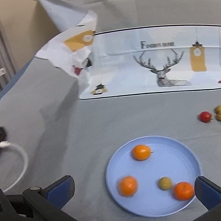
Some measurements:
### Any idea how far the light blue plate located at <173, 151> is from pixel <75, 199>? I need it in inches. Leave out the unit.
9.3

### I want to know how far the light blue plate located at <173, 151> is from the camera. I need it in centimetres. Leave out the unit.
38.4

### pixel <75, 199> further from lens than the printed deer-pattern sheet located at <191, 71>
Nope.

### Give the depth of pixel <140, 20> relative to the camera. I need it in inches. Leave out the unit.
23.7

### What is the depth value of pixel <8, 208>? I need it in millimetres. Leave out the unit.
68

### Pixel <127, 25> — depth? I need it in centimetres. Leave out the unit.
61.5

